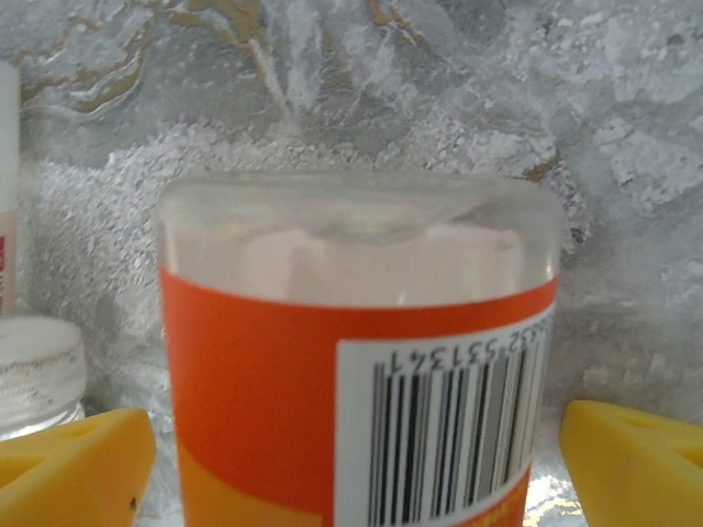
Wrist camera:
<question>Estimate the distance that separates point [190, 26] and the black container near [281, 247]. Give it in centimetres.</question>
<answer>I can't see the black container here.</answer>
